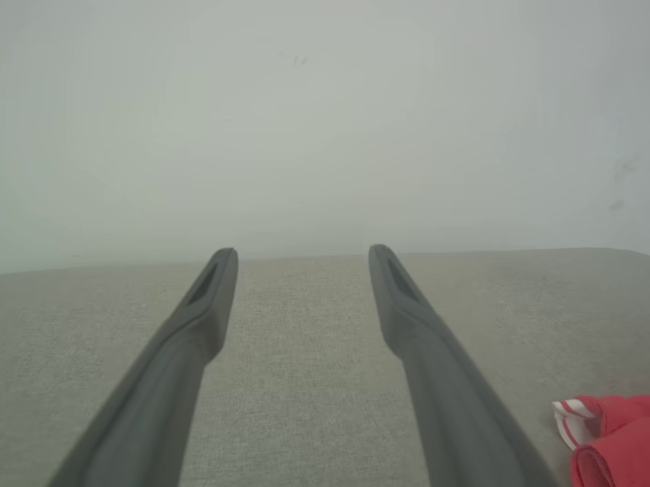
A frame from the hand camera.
<question>Of the surface at (155, 65) and the surface at (535, 398), which is a longer way from the camera?</question>
<answer>The surface at (155, 65)</answer>
<question>If I'm looking through this camera, how far away is the surface at (330, 43)?</question>
<answer>About 484 mm</answer>
<question>Work out how far the surface at (188, 210) is from the camera's viewpoint.</question>
<answer>About 557 mm</answer>
<question>Is it more than 200 mm from the camera to the surface at (29, 144)?</question>
<answer>Yes</answer>
<question>What is the direct line distance between the surface at (143, 298) and the surface at (188, 210)?</question>
<answer>About 239 mm</answer>
<question>What distance separates the surface at (155, 65) from the surface at (29, 144)?</question>
<answer>About 225 mm</answer>
<question>Could you work out the distance between the surface at (330, 43) and the surface at (277, 306)?</question>
<answer>About 393 mm</answer>
<question>What is the depth value of the surface at (277, 306)?</question>
<answer>About 347 mm</answer>
